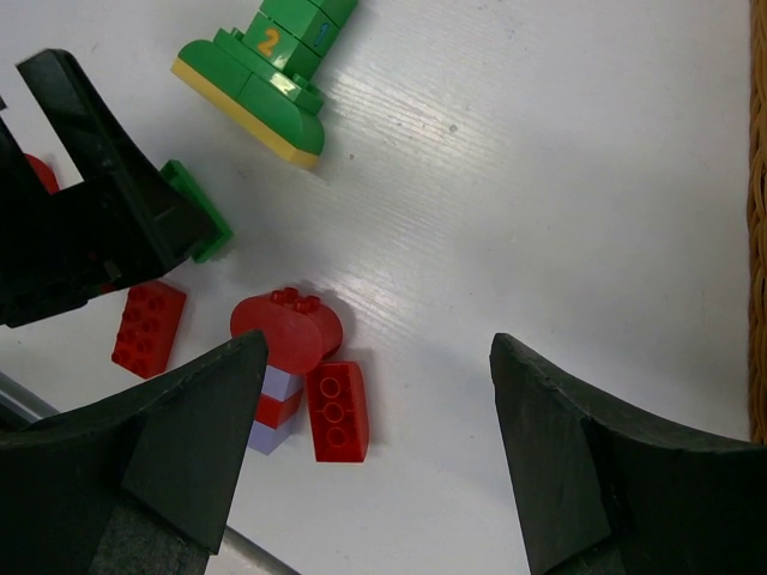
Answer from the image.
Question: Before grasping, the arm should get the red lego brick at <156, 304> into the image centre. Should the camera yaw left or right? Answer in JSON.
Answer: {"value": "left"}

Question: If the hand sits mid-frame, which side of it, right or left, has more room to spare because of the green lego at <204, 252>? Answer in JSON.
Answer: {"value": "right"}

